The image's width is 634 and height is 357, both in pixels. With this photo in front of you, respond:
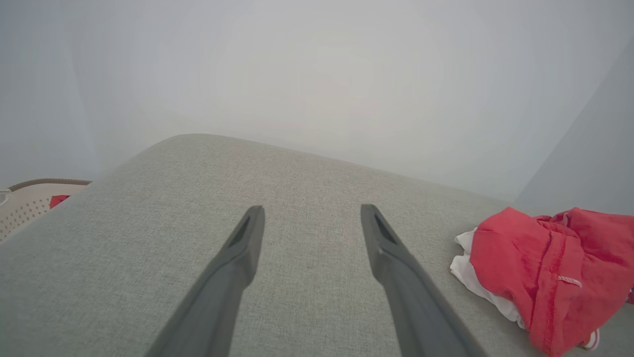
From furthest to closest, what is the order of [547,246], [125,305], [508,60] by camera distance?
[508,60]
[547,246]
[125,305]

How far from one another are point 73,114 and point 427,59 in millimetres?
967

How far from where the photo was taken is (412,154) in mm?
707

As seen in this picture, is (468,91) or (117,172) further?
(468,91)

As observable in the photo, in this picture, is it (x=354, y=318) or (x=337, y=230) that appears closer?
(x=354, y=318)

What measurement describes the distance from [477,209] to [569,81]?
0.493 m

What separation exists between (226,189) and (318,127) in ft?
1.284

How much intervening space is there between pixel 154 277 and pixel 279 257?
11.6cm

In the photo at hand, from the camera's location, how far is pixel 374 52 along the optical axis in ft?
1.888

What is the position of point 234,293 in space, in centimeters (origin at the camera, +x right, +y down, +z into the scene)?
(-2.4, 3.5, 7.0)

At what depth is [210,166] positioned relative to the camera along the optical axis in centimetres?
38.8

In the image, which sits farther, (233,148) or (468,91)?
(468,91)

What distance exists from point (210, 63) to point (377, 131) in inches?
18.38

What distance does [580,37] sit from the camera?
21.04 inches

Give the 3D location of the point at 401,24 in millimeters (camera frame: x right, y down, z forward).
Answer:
(192, -329, 543)

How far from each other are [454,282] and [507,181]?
64.4cm

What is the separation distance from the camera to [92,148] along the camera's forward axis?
29.58 inches

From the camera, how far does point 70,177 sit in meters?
0.707

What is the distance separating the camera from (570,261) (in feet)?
0.768

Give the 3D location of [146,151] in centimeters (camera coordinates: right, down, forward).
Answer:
(-29.8, -3.3, 42.2)

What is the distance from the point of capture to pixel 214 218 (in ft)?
0.942

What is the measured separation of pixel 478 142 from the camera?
0.679 meters

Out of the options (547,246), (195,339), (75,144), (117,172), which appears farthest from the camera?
(75,144)
